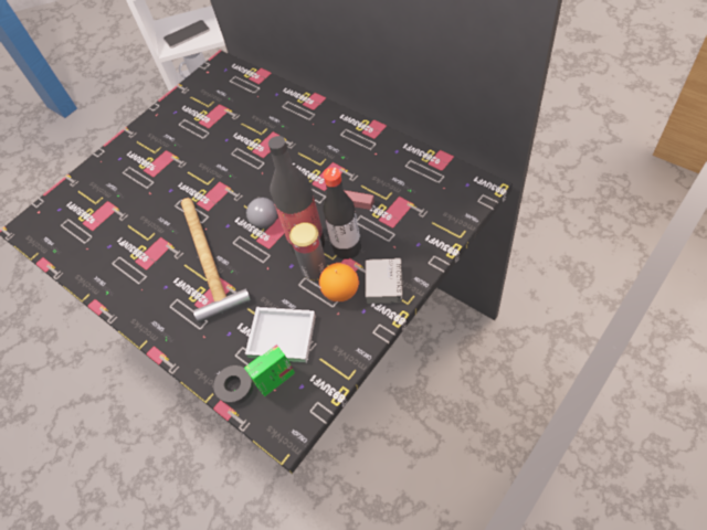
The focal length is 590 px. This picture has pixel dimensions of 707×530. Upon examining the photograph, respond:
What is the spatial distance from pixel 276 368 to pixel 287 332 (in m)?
0.116

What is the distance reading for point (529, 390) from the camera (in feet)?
5.679

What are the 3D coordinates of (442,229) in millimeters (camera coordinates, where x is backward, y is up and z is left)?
(-1239, 75, -186)

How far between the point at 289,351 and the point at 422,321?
2.756ft

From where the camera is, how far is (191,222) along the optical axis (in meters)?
1.290

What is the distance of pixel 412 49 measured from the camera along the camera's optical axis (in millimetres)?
1219

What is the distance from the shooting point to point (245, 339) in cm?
114.9

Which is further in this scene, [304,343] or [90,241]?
[90,241]

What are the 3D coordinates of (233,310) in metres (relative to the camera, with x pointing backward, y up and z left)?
(-1.187, -0.092, 0.240)

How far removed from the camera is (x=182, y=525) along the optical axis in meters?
1.633

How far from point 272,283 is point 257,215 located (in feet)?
0.482

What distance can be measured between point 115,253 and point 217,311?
1.014 feet

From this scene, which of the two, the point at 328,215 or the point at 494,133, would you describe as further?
the point at 494,133

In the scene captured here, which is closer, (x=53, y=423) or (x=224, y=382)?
(x=224, y=382)

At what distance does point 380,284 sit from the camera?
45.24 inches

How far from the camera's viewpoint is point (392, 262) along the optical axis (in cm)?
117.3

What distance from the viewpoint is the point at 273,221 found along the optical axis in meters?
1.260
